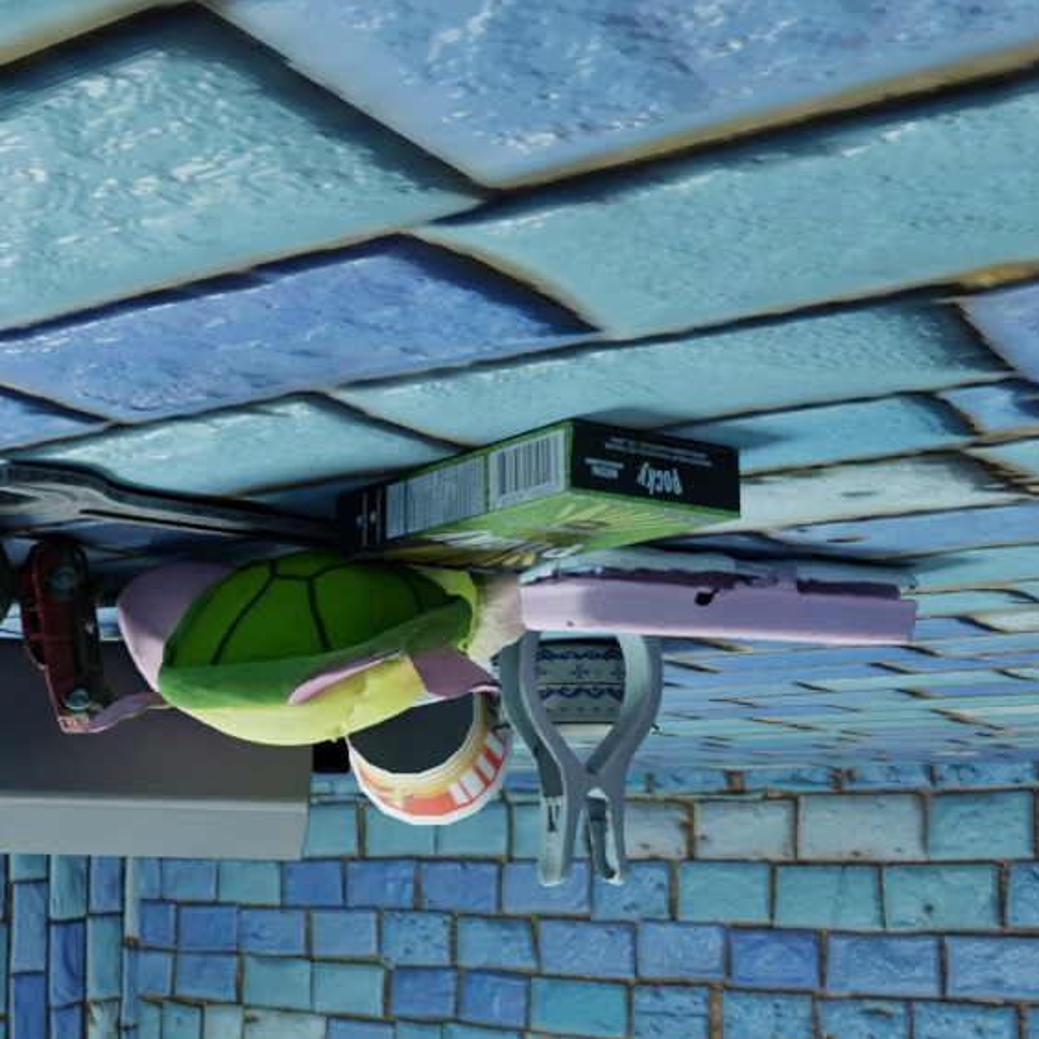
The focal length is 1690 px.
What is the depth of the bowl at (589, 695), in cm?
118.4
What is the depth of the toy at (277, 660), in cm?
74.6
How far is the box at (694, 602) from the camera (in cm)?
84.7
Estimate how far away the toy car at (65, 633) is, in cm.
78.3
